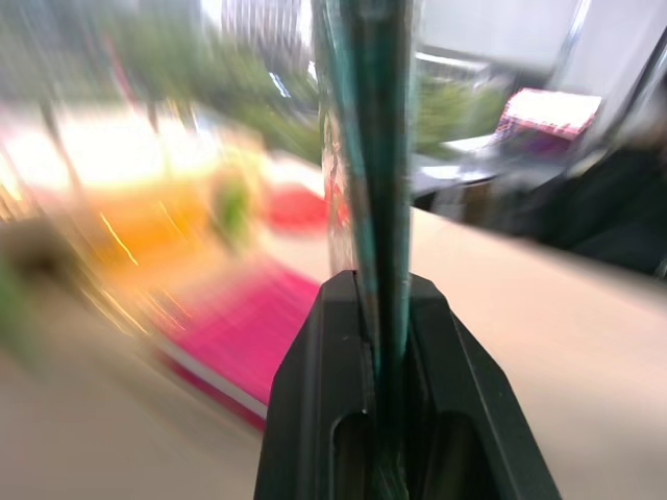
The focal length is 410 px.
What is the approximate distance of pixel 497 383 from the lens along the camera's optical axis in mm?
62

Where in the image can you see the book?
(366, 157)

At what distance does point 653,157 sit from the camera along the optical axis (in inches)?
33.20

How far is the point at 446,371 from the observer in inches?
2.42

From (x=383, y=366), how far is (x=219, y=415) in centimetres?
25.2

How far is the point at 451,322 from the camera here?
0.227 feet

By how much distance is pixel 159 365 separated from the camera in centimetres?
31.2

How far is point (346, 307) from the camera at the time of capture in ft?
0.23

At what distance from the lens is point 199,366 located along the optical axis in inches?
12.34

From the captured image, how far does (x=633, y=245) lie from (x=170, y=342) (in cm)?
89.5

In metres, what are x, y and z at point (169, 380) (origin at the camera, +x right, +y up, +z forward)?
(-0.124, -0.096, 0.302)

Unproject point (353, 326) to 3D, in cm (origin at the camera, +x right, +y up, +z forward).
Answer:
(0.3, -1.2, 6.7)

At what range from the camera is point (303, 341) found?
0.222 ft
